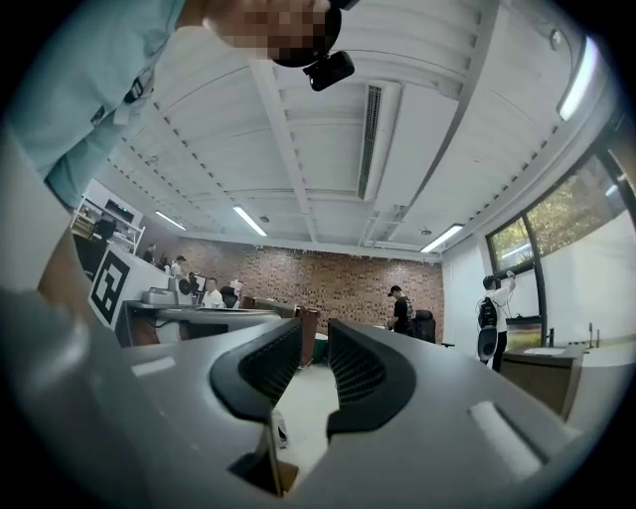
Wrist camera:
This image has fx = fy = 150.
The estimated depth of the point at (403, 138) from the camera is 1089 millimeters.
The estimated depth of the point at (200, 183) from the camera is 2544 millimeters.
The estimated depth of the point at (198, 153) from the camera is 1821 millimeters.
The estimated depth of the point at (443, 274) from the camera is 3319 millimeters.
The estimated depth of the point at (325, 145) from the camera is 1657 millimeters.
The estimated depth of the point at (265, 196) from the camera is 2779 millimeters.
